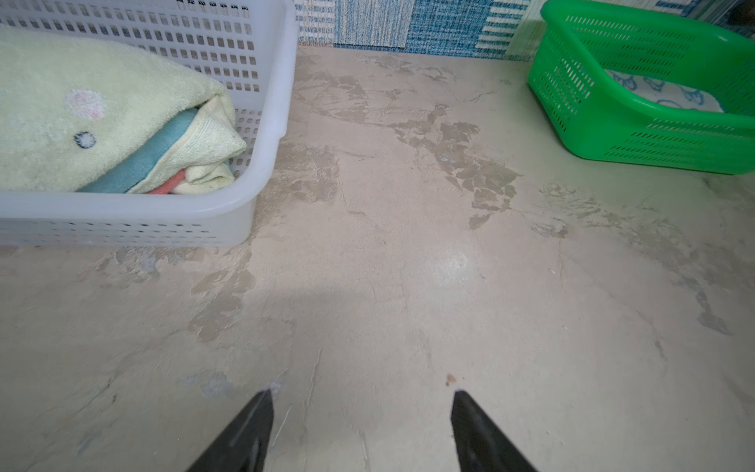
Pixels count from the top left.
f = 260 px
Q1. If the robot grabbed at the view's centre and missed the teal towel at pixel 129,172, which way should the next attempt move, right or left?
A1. left

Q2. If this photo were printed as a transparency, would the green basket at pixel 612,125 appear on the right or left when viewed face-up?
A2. right

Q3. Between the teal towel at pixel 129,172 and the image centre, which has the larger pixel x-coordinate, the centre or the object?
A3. the centre

